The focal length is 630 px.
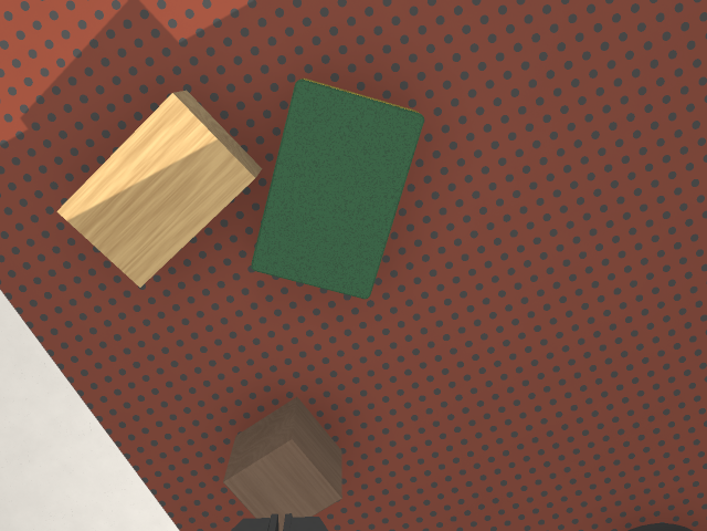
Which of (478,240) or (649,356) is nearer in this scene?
(478,240)

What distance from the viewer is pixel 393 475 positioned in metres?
0.410

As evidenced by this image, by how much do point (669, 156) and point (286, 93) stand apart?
21.5 cm

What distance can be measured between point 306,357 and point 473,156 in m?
0.155

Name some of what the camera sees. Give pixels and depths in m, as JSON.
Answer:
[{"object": "block", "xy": [160, 187], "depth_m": 0.318}, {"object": "sponge", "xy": [335, 188], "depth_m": 0.324}, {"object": "cube", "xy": [285, 465], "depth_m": 0.349}]

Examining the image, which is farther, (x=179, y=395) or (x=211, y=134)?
(x=179, y=395)

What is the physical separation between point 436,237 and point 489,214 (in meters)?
0.033

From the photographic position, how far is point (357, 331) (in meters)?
0.377

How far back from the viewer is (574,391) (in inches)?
15.49

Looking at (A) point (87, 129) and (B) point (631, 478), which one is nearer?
(A) point (87, 129)

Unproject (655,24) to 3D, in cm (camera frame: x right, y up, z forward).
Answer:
(15.8, 12.6, 32.7)

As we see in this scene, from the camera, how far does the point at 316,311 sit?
0.373 metres

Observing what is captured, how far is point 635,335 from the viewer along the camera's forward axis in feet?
1.255

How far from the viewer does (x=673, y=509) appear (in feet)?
1.388

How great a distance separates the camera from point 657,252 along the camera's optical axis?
1.202 feet

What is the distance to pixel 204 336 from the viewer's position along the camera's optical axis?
1.234 feet

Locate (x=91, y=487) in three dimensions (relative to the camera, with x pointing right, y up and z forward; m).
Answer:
(-0.614, -0.518, 1.463)

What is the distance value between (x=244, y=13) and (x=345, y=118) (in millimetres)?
77
